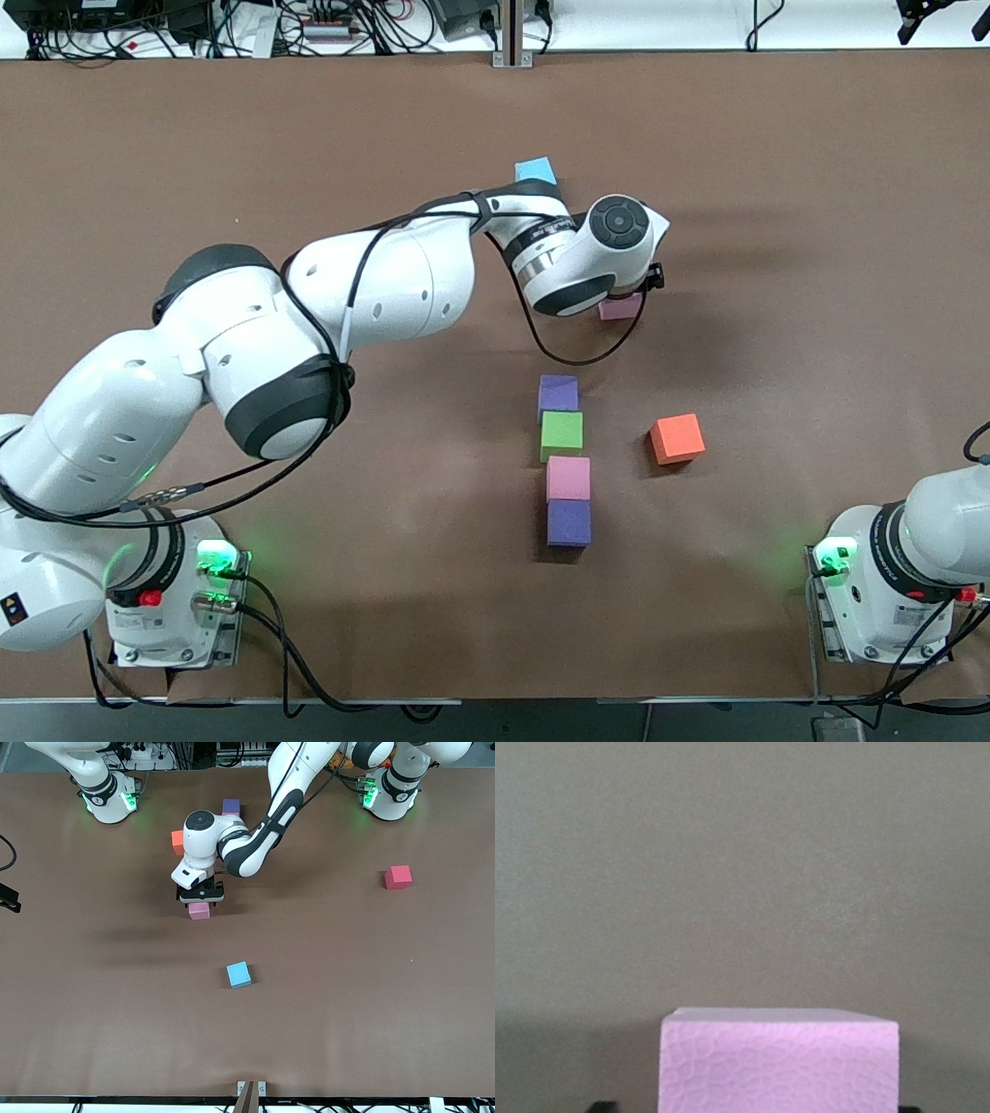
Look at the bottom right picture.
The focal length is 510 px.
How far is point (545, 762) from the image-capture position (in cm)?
18.6

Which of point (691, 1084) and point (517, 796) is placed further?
point (517, 796)

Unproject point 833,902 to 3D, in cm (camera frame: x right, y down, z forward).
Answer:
(3.4, -0.9, 19.0)

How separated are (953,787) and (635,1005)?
0.148 meters

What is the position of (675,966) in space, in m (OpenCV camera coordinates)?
(-0.023, 0.014, 0.183)

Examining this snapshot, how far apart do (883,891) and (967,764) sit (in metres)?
0.064

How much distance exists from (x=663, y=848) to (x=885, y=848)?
83 millimetres

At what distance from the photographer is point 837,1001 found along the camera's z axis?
7.36 inches

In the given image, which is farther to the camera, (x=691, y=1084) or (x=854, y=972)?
(x=854, y=972)

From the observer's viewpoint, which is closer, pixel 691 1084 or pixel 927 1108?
pixel 691 1084

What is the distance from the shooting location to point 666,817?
188mm

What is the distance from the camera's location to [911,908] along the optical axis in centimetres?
19.2

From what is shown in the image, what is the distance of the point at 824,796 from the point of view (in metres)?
0.193

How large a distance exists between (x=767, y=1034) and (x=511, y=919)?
0.343 ft

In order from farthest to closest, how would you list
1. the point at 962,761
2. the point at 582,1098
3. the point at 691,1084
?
the point at 962,761 > the point at 582,1098 > the point at 691,1084

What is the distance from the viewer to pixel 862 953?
0.621 ft

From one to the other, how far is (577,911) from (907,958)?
121 millimetres

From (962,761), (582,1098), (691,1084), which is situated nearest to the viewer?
(691,1084)

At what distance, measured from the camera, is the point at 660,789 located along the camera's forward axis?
7.42 inches

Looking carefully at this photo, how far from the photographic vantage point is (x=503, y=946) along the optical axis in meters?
0.180

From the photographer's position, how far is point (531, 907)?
0.595ft

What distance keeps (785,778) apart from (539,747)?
0.287ft

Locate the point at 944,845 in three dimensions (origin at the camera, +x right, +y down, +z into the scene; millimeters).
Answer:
(80, -32, 196)
